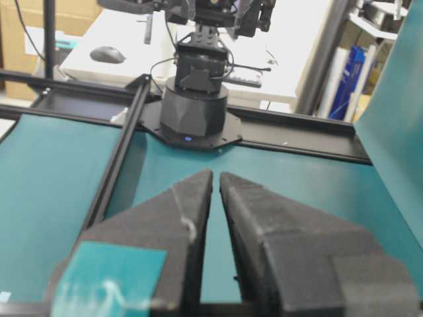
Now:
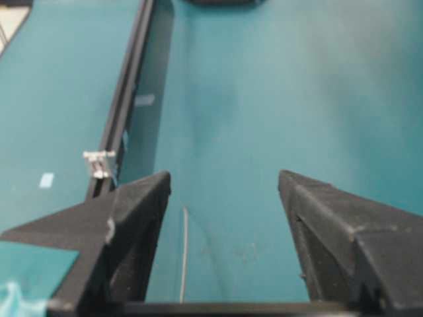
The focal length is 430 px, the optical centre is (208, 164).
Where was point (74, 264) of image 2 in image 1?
on the gripper
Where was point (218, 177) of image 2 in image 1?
out of view
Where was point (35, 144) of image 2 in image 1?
out of view
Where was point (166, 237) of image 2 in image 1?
out of view
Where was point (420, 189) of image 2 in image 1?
out of view
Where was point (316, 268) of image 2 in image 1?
on the gripper
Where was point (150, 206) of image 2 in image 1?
on the gripper
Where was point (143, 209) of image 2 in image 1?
on the gripper
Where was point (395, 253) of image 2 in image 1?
on the gripper
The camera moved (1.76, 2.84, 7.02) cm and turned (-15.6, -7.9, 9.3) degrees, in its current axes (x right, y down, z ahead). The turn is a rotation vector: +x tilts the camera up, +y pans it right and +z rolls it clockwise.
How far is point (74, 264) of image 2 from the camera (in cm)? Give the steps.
In image 1: it moves with the camera, so can't triangulate
Depth: about 7.2 cm
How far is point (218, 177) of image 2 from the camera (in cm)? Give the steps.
In image 1: out of view, so can't triangulate
Depth: about 42.6 cm
